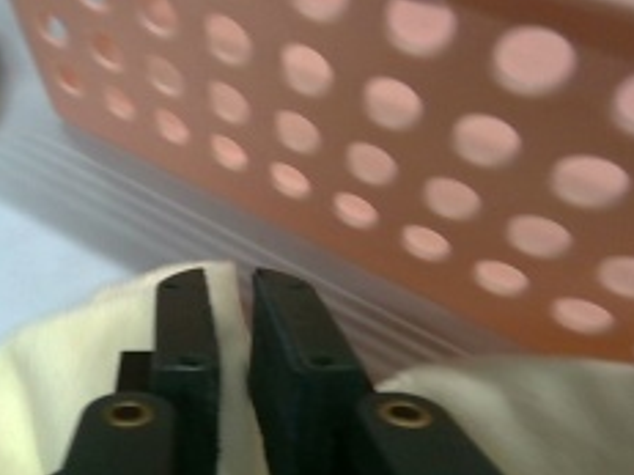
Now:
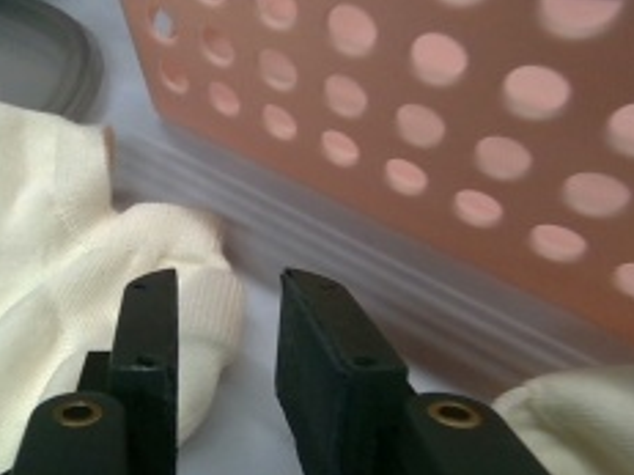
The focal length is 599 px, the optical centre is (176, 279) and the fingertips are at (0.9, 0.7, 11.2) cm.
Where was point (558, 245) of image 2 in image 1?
[425, 244]
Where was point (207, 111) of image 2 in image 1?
[104, 114]
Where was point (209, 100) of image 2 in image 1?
[105, 103]
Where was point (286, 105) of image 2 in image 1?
[177, 110]
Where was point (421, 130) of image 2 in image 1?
[298, 136]
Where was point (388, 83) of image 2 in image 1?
[265, 91]
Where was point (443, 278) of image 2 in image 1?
[328, 276]
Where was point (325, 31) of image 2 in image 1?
[204, 40]
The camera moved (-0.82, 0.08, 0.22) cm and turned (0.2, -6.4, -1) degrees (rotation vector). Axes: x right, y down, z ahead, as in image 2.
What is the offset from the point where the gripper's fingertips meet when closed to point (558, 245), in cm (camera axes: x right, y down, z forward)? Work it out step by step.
Same point in image 1: (425, 244)
Lens distortion: small
With the camera's turn undone = (425, 244) rotated by (-0.2, 6.4, 1) degrees = (508, 249)
Shift in x = 508 - 558 = -50 px
Pixels from centre = 508 - 176 = 332 px
Depth = (focal length · move right - pixels from centre · move ahead) / shift = (599 · (-0.82) - 332 · 0.22) / (-50) = (-491.18 - 73.04) / (-50) = -564.22 / (-50) = 11.3 cm
Right of the camera = (x - centre x) · depth / focal length = (558 - 176) · 11.3 / 599 = 7.2 cm
Down from the camera = (y - centre y) · depth / focal length = (245 - 279) · 11.3 / 599 = -0.6 cm
Offset = (right, down, depth) - fingertips = (7.2, -0.6, 11.3) - (0.9, 0.7, 11.2) = (6.3, -1.3, 0.1) cm
Between the fingers? no
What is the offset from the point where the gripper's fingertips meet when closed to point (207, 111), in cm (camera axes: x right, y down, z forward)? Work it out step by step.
Same point in image 1: (104, 114)
Lens distortion: small
With the camera's turn undone = (104, 114) rotated by (-0.2, 6.4, 1) degrees = (174, 117)
Shift in x = 174 - 207 = -33 px
Pixels from centre = 174 - 176 = -2 px
Depth = (focal length · move right - pixels from centre · move ahead) / shift = (599 · (-0.82) - (-2) · 0.22) / (-33) = (-491.18 - (-0.44)) / (-33) = -490.74 / (-33) = 14.9 cm
Right of the camera = (x - centre x) · depth / focal length = (207 - 176) · 14.9 / 599 = 0.8 cm
Down from the camera = (y - centre y) · depth / focal length = (111 - 279) · 14.9 / 599 = -4.2 cm
Offset = (right, down, depth) - fingertips = (0.8, -4.2, 14.9) - (0.9, 0.7, 11.2) = (-0.1, -4.9, 3.7) cm
Between the fingers? no
